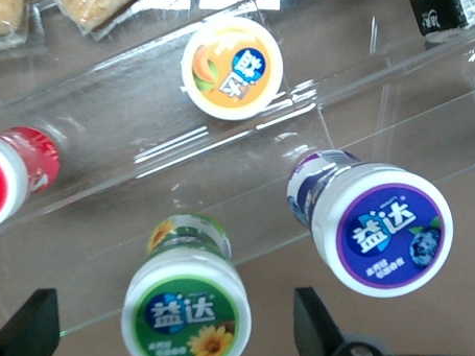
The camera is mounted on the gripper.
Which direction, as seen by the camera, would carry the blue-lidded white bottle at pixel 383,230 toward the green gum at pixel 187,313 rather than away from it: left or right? left
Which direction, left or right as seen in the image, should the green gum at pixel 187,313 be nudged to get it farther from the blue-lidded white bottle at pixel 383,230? left
